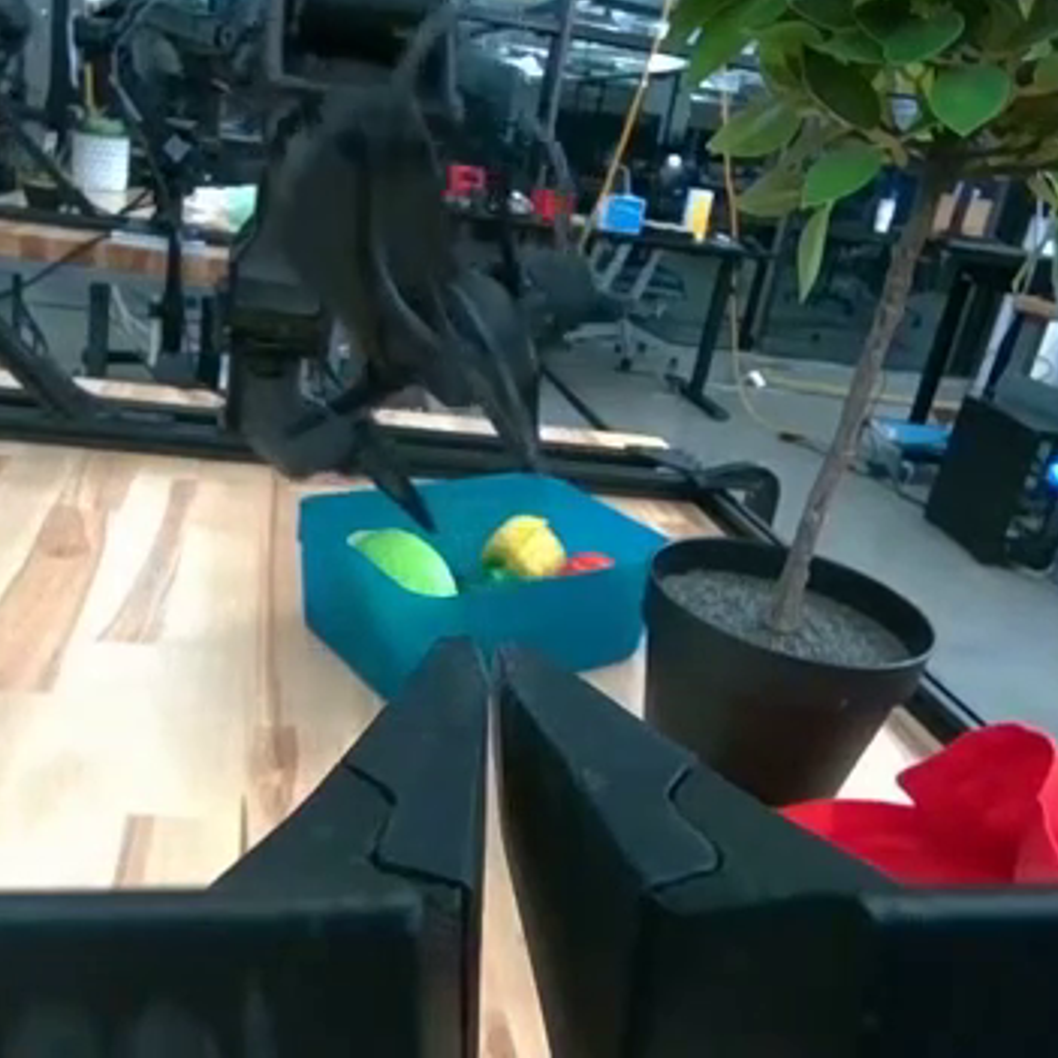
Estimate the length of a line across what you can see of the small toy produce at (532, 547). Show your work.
True span ~ 4.1 cm
Edge pixels: (486, 547), (562, 547)
Span in the image = 562 - 486 = 76 px
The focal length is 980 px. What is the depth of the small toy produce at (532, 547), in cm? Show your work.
Depth = focal length * true span / span in the image = 980 * 4.1 / 76 = 52.9 cm
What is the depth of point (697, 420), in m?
4.42
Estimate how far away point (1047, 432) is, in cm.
314.2
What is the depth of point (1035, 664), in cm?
263.8
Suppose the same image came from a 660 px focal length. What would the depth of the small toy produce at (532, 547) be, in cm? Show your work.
Depth = focal length * true span / span in the image = 660 * 4.1 / 76 = 35.6 cm
